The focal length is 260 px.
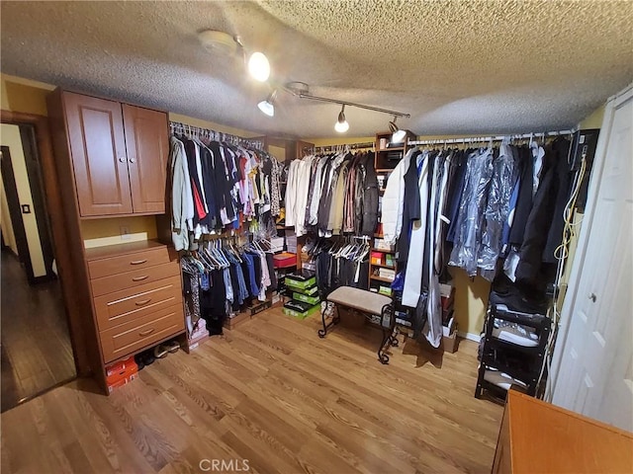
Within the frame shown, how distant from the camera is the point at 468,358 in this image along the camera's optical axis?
2365 mm

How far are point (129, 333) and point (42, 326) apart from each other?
1.39m

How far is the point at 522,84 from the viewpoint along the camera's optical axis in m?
1.36

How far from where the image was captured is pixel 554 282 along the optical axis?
1.88m

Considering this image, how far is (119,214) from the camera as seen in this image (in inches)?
72.3

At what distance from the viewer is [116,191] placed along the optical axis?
181 cm

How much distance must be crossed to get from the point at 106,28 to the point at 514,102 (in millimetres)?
2160

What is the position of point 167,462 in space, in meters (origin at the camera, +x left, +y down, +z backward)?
(0.83, 1.26, -1.42)

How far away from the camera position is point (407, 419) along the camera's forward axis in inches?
67.9

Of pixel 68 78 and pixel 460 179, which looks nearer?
pixel 68 78

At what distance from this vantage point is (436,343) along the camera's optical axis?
2250 millimetres

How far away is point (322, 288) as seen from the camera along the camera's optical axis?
314 cm

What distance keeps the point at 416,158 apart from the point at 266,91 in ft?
4.63

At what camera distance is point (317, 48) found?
1.13 m

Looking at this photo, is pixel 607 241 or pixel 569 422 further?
pixel 607 241

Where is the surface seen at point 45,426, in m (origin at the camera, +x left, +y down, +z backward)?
(1.71, 1.20, -1.62)

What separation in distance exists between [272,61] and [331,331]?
243cm

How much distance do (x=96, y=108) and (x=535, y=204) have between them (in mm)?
3004

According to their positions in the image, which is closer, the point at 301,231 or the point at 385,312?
the point at 385,312

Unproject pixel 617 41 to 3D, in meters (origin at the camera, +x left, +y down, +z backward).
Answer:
(-1.13, -0.73, -0.96)

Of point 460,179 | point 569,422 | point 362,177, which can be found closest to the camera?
point 569,422

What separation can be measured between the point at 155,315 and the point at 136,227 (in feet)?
2.58

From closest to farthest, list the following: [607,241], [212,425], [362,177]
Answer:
[607,241] → [212,425] → [362,177]
